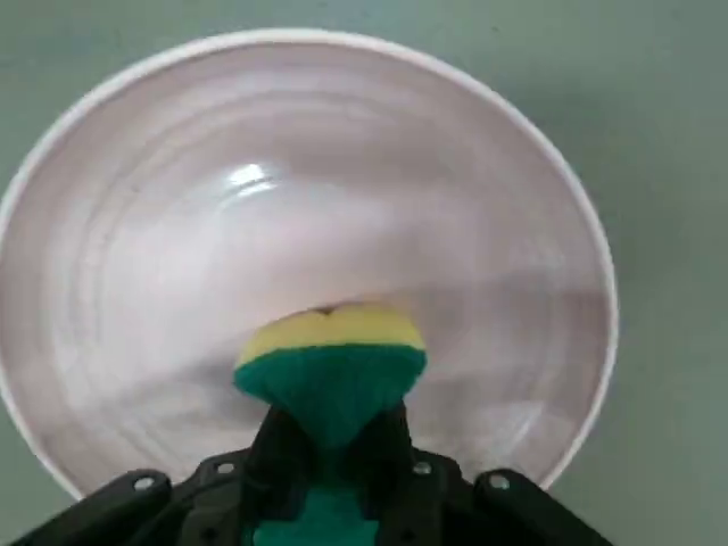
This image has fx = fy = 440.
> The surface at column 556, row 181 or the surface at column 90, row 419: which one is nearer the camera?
The nearer one is the surface at column 556, row 181.
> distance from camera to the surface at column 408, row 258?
I'd say 15.2 cm.
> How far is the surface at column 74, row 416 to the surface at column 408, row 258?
roughly 13.3 cm
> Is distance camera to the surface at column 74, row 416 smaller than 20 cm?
yes
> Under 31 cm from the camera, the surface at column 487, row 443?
yes
